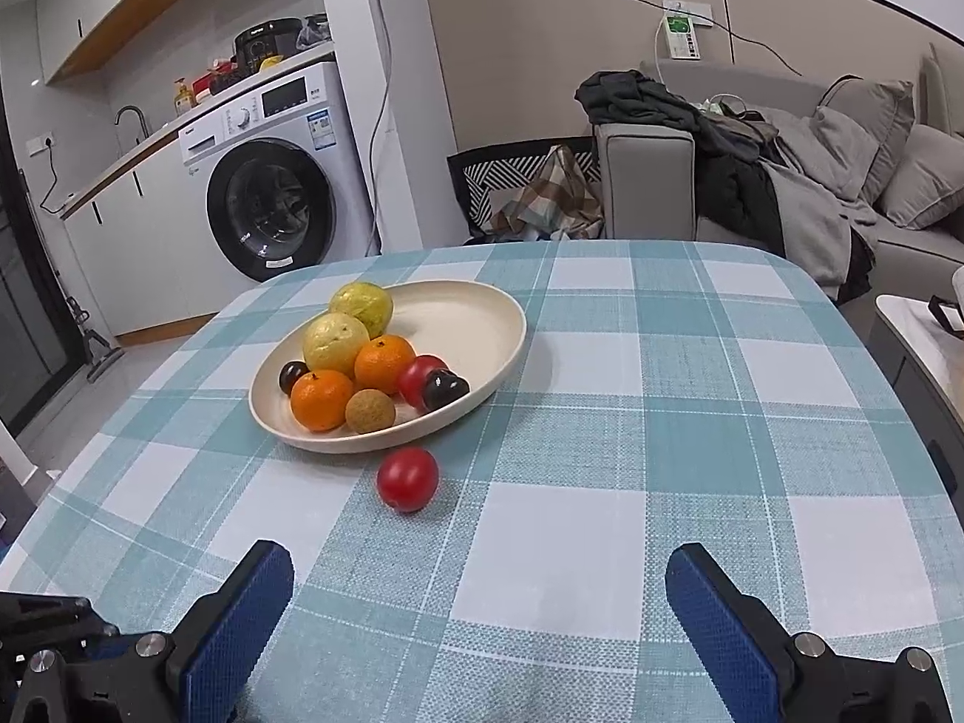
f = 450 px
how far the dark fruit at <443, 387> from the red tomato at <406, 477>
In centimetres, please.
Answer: 5.6 cm
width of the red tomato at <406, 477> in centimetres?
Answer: 2.9 cm
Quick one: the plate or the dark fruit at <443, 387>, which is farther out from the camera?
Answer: The plate
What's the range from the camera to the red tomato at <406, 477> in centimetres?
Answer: 20.7 cm
